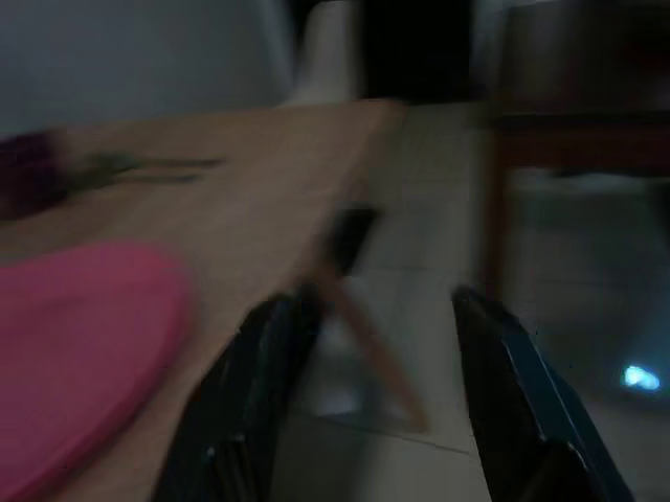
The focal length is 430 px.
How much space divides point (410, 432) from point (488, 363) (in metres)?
0.924

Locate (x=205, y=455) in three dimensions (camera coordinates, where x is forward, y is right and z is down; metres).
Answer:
(0.062, -0.019, 0.031)

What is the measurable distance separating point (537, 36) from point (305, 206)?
2.572 feet

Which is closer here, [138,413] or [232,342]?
[232,342]

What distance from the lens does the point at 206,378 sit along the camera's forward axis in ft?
0.249

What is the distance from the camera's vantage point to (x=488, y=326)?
0.279 feet

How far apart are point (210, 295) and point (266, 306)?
226 millimetres

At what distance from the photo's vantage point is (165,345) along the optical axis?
0.255 meters

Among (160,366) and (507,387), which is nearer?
(507,387)

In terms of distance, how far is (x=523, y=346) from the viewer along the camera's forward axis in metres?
0.077

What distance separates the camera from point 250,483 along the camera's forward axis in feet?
0.219

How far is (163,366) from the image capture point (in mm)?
250

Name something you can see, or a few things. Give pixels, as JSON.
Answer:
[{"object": "pink plate", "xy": [74, 335]}]

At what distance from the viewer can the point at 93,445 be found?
21.1 centimetres

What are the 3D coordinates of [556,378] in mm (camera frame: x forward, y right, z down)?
(72, 37, 23)

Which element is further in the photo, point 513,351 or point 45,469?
point 45,469

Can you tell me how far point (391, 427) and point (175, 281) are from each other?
767 mm

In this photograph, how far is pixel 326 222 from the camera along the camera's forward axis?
14.38 inches
